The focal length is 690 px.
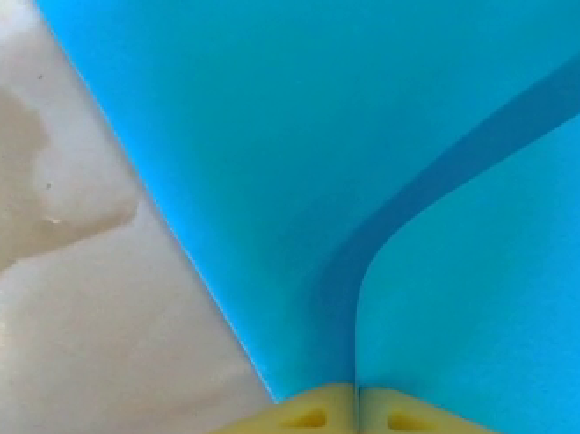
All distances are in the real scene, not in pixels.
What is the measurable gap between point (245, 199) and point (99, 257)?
2.1 centimetres

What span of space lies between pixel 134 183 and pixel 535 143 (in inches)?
2.50

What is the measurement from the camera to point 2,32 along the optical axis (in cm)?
9.4

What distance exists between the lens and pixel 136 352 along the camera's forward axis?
9.9cm

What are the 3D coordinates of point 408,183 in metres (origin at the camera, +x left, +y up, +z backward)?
(-0.018, 0.005, -0.105)

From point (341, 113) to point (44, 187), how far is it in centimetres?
4.3

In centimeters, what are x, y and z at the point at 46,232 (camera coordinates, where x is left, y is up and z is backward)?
(3.2, -0.2, -9.6)

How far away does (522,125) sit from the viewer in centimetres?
11.0

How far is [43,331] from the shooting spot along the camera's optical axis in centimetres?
9.6

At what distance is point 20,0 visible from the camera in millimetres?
95

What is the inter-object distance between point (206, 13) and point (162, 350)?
0.157 feet

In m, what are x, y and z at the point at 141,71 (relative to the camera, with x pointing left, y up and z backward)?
(0.020, 0.020, -0.096)

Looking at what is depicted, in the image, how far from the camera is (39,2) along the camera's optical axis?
0.308 feet

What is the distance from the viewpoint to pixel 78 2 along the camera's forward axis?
94 mm

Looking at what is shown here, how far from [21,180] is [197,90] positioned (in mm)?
26

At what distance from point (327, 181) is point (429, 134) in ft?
0.060

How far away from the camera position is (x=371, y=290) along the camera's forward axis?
0.103m

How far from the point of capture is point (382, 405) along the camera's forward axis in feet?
0.280
